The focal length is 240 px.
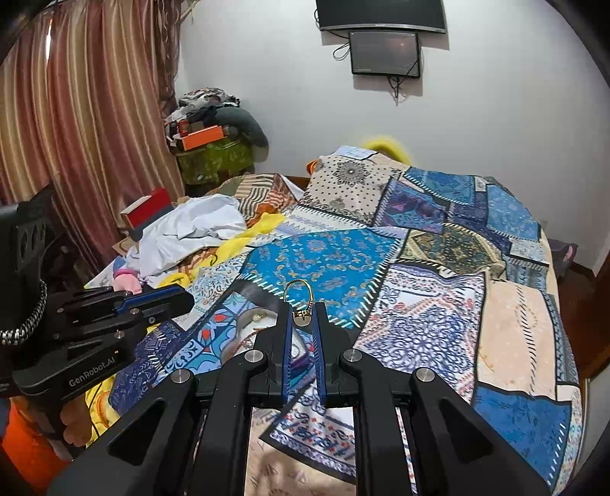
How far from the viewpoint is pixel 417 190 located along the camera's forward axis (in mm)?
622

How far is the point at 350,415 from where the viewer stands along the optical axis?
0.173 metres

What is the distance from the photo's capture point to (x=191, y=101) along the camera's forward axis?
1344mm

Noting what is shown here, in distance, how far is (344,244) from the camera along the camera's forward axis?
0.443 meters

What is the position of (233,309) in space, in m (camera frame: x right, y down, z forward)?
(-0.093, 0.083, 0.331)

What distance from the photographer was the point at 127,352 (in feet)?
0.324

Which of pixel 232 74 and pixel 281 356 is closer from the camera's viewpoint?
pixel 281 356

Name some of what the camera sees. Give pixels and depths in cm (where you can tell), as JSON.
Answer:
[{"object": "tray", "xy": [251, 324], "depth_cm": 29.3}, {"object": "gold ring", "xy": [298, 295]}, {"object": "patchwork bedspread", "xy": [419, 305], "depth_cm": 27.6}, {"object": "curtain", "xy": [76, 152]}]

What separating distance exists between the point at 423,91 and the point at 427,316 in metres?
1.333

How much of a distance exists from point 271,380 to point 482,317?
0.300 meters

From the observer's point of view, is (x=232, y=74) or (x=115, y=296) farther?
(x=232, y=74)

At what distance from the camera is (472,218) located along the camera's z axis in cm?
52.5

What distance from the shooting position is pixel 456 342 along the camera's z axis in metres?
0.208

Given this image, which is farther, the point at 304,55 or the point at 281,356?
the point at 304,55

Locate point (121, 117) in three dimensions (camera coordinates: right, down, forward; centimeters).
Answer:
(-129.7, -100.1, 116.1)

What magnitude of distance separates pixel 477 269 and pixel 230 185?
1.146 m

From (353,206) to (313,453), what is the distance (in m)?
0.559

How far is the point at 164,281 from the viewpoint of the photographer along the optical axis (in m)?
0.616
